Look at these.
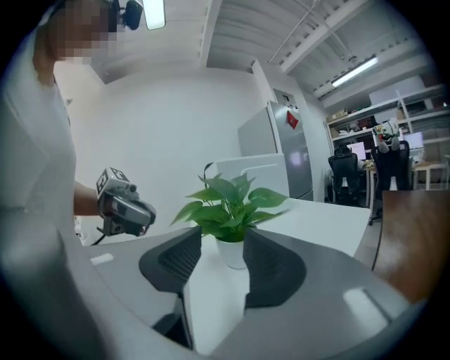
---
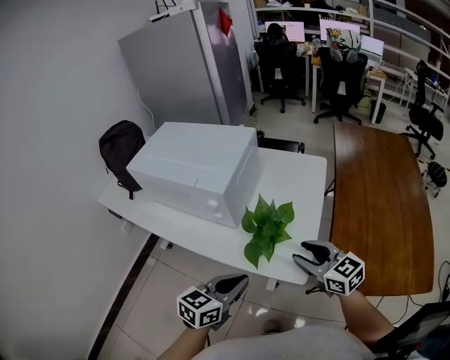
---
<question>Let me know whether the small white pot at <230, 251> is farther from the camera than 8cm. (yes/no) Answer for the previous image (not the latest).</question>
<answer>Yes</answer>
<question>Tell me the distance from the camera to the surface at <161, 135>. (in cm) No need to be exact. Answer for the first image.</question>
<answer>108</answer>
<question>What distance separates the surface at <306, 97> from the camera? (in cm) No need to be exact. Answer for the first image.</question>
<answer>182</answer>
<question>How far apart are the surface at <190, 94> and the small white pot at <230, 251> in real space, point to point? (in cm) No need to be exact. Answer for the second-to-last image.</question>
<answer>166</answer>
